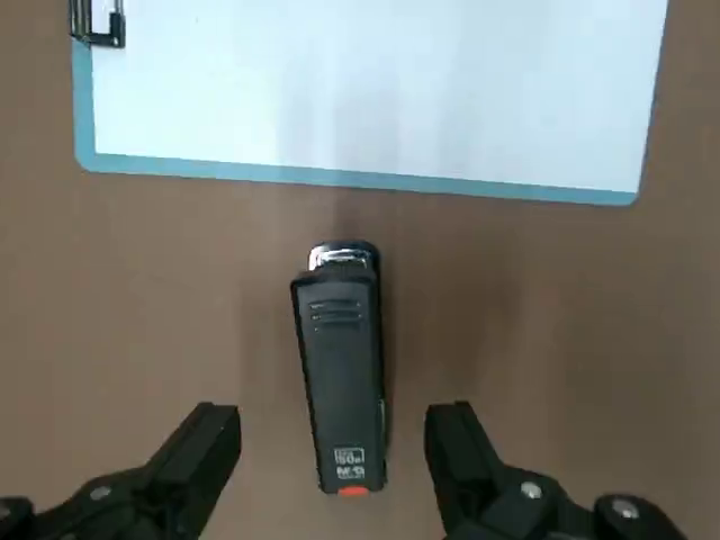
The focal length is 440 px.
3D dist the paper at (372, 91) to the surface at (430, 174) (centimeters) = 5.4
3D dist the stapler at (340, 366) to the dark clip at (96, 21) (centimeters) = 21.4
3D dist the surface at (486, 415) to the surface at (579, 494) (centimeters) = 8.0
